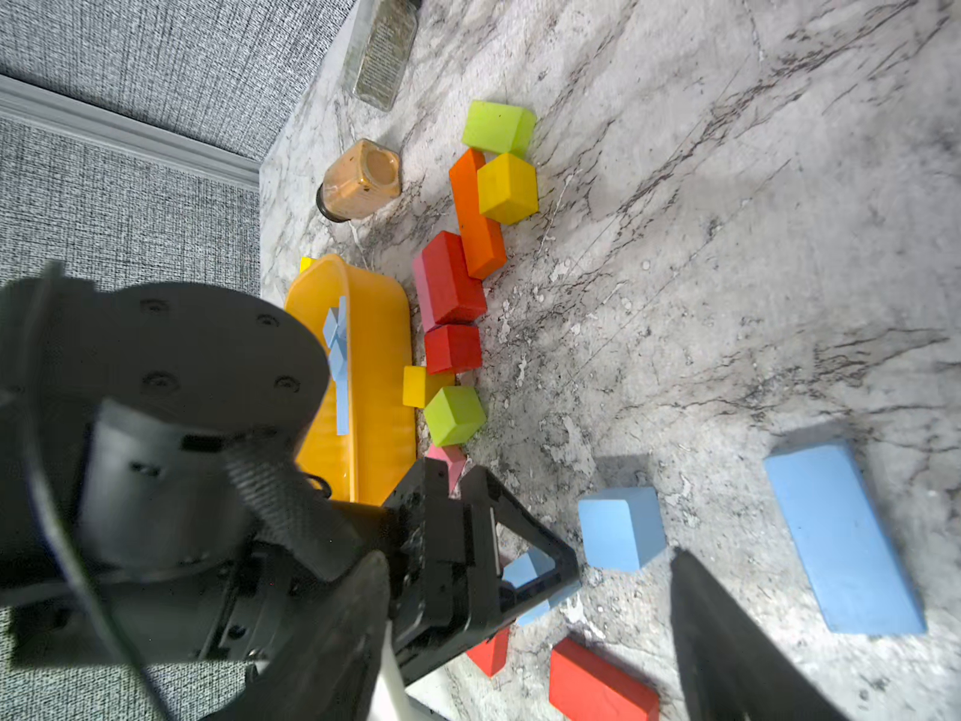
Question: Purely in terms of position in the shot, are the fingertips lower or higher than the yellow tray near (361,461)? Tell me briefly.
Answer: The fingertips are lower in the shot.

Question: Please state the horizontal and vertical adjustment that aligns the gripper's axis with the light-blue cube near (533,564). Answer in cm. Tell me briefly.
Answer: It's 0.1 centimetres to the right and 11.7 centimetres down.

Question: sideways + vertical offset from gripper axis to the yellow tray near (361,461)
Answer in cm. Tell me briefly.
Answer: Shift 13.0 centimetres to the left and 12.1 centimetres down.

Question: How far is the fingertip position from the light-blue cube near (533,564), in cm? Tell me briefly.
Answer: 14.9 centimetres, roughly.

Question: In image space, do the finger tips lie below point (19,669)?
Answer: No.

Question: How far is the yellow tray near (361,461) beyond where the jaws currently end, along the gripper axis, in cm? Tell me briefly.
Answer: 17.6 centimetres from the fingertips.

